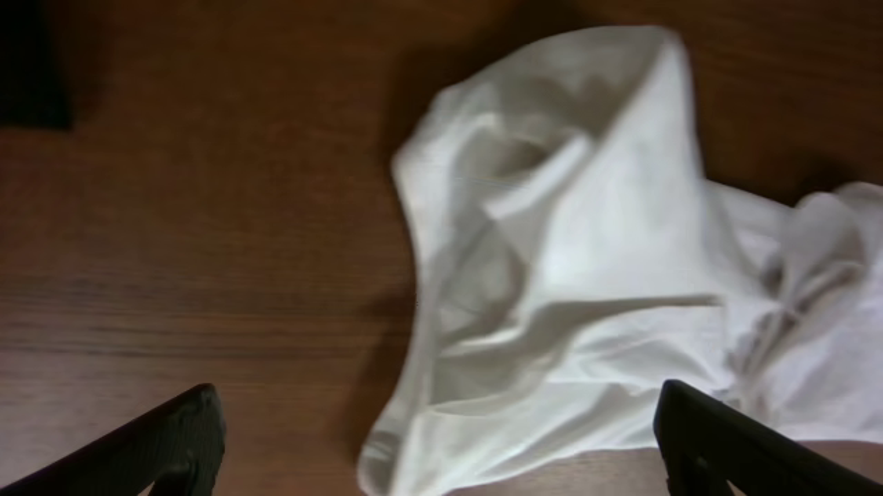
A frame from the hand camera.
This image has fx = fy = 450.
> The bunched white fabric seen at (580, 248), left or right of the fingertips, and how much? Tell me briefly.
Close to 6.2 cm to the right.
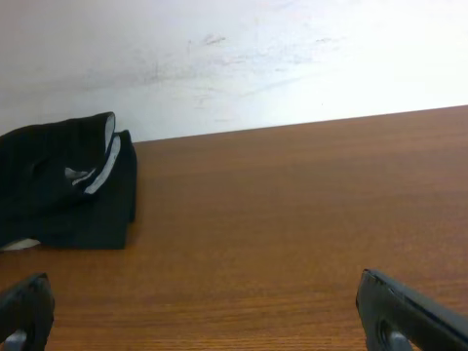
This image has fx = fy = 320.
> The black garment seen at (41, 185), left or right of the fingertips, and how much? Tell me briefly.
Close to 21.1 cm to the left.
